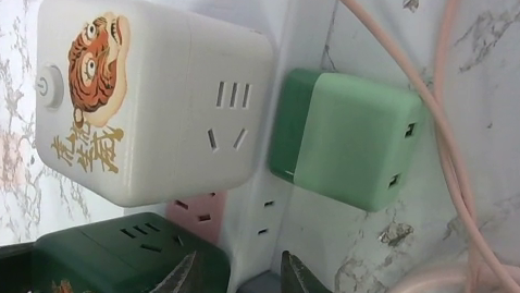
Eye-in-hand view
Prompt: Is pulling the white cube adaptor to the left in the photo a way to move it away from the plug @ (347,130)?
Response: Yes.

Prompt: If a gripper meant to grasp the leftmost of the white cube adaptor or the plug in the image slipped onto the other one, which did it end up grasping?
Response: The plug.

